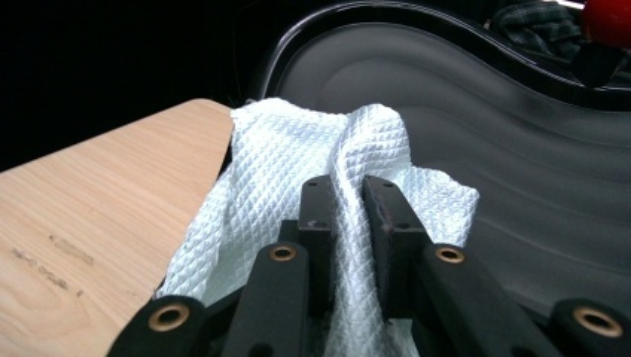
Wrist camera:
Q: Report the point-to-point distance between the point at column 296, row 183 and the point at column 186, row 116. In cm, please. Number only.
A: 43
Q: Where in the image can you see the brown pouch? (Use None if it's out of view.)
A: None
